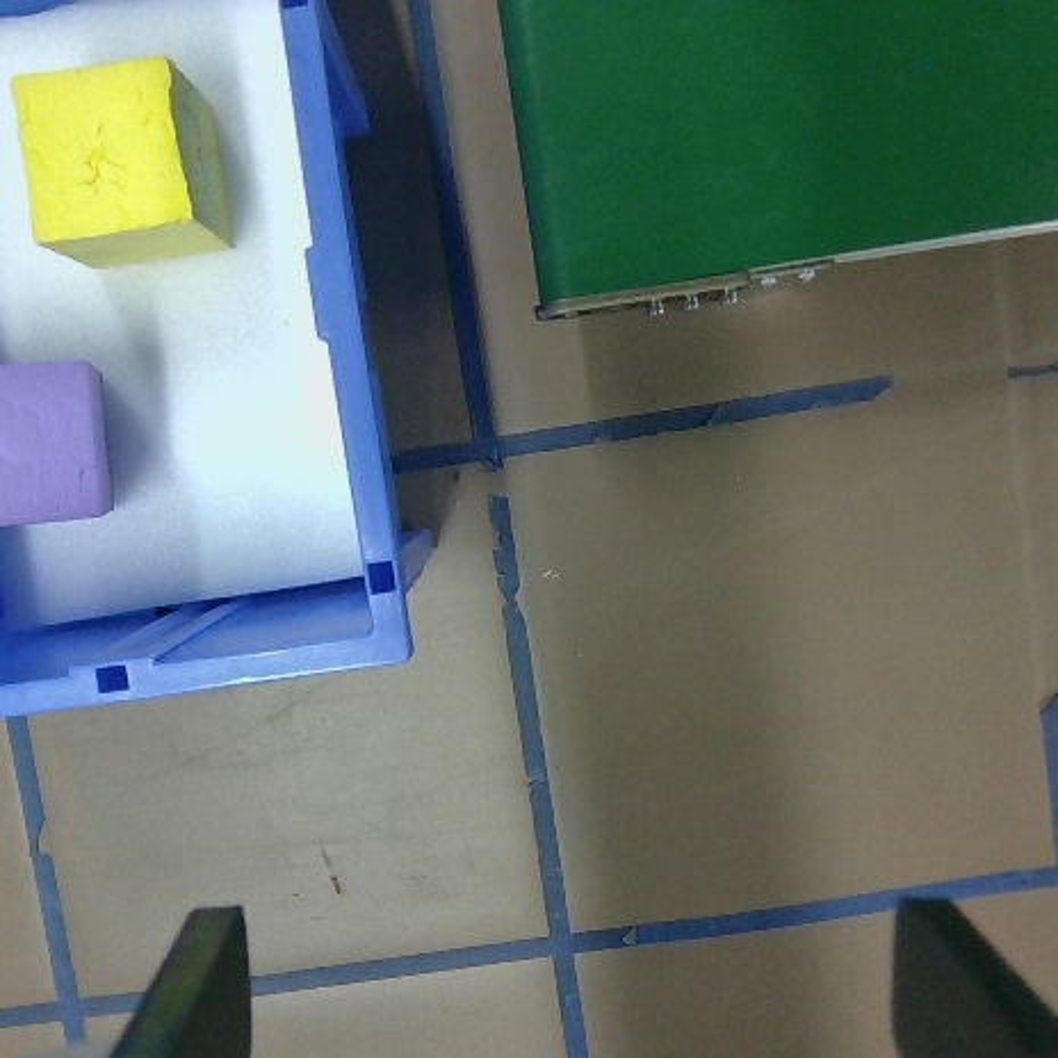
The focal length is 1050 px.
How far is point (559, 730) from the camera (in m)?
0.494
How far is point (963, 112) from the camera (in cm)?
39.6
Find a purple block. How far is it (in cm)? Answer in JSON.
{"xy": [10, 432], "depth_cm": 39.3}
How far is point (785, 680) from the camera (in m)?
0.488
